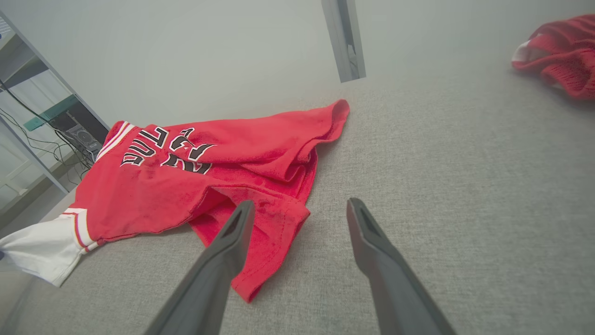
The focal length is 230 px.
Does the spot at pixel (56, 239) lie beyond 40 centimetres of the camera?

No.

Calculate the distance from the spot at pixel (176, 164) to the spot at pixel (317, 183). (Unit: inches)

~7.1 inches.

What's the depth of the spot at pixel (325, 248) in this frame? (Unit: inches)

~5.9 inches.

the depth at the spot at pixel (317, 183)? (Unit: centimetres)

~19.3 centimetres.

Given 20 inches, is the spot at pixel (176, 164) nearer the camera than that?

Yes.

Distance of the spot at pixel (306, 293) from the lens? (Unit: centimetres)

~13.5 centimetres.

